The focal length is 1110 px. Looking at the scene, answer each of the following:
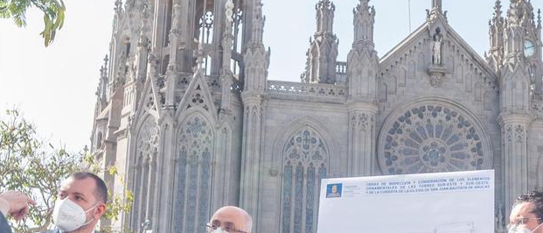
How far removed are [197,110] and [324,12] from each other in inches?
241

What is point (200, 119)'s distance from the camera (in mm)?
36327

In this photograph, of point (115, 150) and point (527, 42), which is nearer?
point (115, 150)

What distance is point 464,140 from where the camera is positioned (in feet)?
127

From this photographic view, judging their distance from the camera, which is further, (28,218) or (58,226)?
(28,218)

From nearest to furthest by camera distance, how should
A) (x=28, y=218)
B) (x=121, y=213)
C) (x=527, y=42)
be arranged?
(x=28, y=218), (x=121, y=213), (x=527, y=42)

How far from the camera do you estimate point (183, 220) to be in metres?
35.6

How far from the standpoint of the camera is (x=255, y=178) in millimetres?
36283

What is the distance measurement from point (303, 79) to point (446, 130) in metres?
7.18

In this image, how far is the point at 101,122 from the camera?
4147 cm

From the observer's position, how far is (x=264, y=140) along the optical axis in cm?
3693

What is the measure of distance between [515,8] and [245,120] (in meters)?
11.4

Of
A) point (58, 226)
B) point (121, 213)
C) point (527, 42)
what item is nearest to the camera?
point (58, 226)

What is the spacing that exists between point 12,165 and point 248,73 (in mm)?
11685

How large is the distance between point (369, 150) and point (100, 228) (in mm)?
9121

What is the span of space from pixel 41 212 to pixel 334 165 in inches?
511

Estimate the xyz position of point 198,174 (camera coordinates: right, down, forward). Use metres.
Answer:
(-2.34, 1.87, 36.03)

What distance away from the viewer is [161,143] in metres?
35.7

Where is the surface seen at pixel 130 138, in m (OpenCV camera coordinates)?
(-4.63, 0.73, 36.83)

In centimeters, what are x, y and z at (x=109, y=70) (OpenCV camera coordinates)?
(-637, -181, 4406)

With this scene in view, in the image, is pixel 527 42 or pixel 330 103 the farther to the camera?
pixel 527 42

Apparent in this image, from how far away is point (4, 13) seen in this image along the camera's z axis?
32.4 feet

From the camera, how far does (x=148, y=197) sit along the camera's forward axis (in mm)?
35746
